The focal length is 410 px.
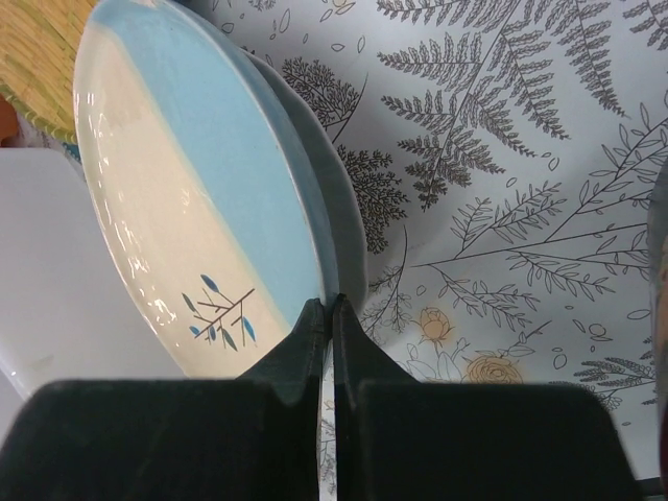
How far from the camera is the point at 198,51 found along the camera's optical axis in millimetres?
143

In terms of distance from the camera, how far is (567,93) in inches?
5.68

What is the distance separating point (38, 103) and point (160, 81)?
0.631ft

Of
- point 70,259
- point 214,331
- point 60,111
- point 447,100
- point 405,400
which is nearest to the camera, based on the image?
point 405,400

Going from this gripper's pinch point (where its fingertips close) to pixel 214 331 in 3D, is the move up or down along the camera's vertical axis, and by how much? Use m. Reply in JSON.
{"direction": "down", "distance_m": 0.021}

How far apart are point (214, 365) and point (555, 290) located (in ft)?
0.583

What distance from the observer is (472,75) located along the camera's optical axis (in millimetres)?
159

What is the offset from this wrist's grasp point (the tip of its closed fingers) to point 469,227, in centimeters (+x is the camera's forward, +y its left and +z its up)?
(3.5, -6.2, 3.2)

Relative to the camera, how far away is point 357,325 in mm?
114

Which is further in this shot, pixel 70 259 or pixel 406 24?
pixel 70 259

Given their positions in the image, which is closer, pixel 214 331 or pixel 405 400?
pixel 405 400

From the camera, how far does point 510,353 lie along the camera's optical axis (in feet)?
0.645

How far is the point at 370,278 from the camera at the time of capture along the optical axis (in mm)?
226

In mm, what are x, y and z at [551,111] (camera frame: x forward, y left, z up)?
(149, -80, 53)

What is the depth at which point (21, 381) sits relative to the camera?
240mm

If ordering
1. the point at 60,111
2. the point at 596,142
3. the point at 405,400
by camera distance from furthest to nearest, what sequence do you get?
1. the point at 60,111
2. the point at 596,142
3. the point at 405,400

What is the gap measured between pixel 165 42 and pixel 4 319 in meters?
0.208

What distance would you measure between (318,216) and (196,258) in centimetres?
9.4

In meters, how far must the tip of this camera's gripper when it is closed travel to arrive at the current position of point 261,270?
0.038

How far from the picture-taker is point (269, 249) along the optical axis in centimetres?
16.2

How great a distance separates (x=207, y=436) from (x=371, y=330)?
0.214 meters

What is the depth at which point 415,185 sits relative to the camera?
19.0 cm

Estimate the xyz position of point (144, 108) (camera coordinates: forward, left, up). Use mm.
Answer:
(178, 83, 64)

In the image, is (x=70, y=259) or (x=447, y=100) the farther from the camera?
(x=70, y=259)

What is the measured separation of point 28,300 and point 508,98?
30.4 cm

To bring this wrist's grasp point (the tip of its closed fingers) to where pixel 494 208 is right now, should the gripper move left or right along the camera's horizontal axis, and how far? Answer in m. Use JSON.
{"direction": "right", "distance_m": 0.070}

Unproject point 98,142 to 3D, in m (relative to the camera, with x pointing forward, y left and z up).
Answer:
(0.212, 0.123, 0.059)
